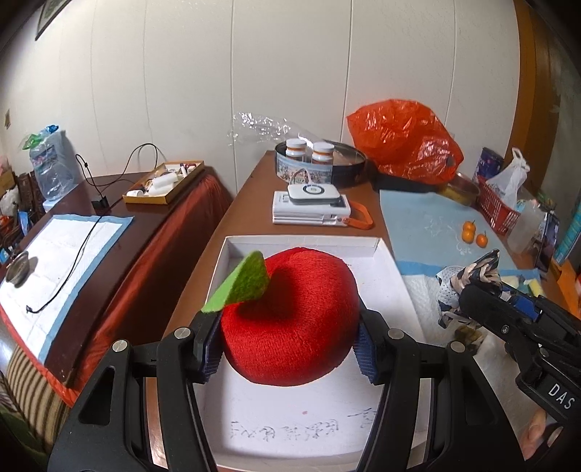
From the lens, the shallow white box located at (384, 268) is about 0.32 m away.
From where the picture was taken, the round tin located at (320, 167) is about 0.51 m away.
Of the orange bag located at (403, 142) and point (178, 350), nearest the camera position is point (178, 350).
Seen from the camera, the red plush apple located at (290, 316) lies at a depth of 0.08 m.
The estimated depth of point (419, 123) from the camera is 0.45 m.
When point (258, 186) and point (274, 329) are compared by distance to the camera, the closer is point (274, 329).
